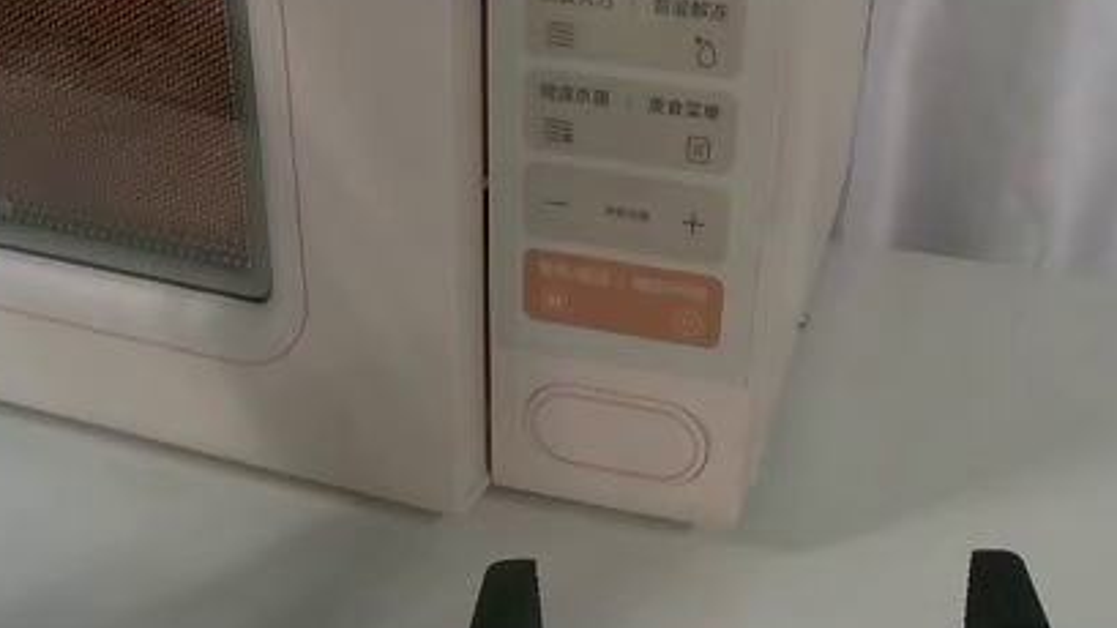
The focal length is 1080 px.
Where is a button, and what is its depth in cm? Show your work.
Pixel: (585, 427)
Edge pixels: (524, 415), (709, 452)
Span in pixels = √((709 − 524)² + (452 − 415)²) = 189 px
Physical span ≈ 5.8 cm
Distance from the camera = focal length × physical span / span in pixels = 1080 × 5.8 / 189 = 33.1 cm
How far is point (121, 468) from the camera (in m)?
0.357
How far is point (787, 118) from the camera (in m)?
0.285
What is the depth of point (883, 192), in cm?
65.1
